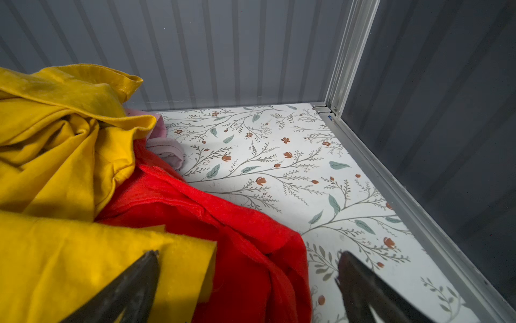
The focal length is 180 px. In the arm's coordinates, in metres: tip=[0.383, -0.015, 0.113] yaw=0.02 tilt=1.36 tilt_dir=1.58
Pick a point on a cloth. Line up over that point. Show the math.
Cloth: pixel (60, 266)
Where the gripper would land: (247, 291)
Gap right in the image ≈ -0.090 m
Gap up in the image ≈ -0.004 m
Image right, in the arm's axes = (cos(yaw), sin(yaw)) = (cos(0.02), sin(0.02)) = (1.000, 0.020)
Image up, in the arm's axes = (-sin(yaw), cos(yaw)) = (-0.020, 1.000)
Move = gap right · image right + gap up · image up = -0.090 · (1.000, 0.020) + (-0.004) · (-0.020, 1.000) = (-0.090, -0.006) m
Target = tip + move = (0.383, -0.015) + (-0.090, -0.006) = (0.293, -0.021) m
Length of the move = √((-0.090)² + (-0.006)²) = 0.090 m
Already lined up (within 0.02 m)? 0.090 ≥ 0.02, so no
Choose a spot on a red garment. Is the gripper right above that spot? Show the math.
Red garment: pixel (260, 280)
Where the gripper would land: (247, 291)
Gap right in the image ≈ 0.010 m
Gap up in the image ≈ 0.007 m
Image right, in the arm's axes = (cos(yaw), sin(yaw)) = (cos(0.02), sin(0.02)) = (1.000, 0.020)
Image up, in the arm's axes = (-sin(yaw), cos(yaw)) = (-0.020, 1.000)
Move = gap right · image right + gap up · image up = 0.010 · (1.000, 0.020) + 0.007 · (-0.020, 1.000) = (0.010, 0.007) m
Target = tip + move = (0.383, -0.015) + (0.010, 0.007) = (0.393, -0.008) m
Length of the move = √(0.010² + 0.007²) = 0.012 m
Lined up (within 0.02 m)? 0.012 < 0.02, so yes
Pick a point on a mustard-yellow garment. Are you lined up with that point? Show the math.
Mustard-yellow garment: pixel (68, 132)
Where the gripper would land: (247, 291)
Gap right in the image ≈ -0.147 m
Gap up in the image ≈ 0.087 m
Image right, in the arm's axes = (cos(yaw), sin(yaw)) = (cos(0.02), sin(0.02)) = (1.000, 0.020)
Image up, in the arm's axes = (-sin(yaw), cos(yaw)) = (-0.020, 1.000)
Move = gap right · image right + gap up · image up = -0.147 · (1.000, 0.020) + 0.087 · (-0.020, 1.000) = (-0.149, 0.084) m
Target = tip + move = (0.383, -0.015) + (-0.149, 0.084) = (0.234, 0.069) m
Length of the move = √((-0.149)² + 0.084²) = 0.171 m
Lined up (within 0.02 m)? 0.171 ≥ 0.02, so no
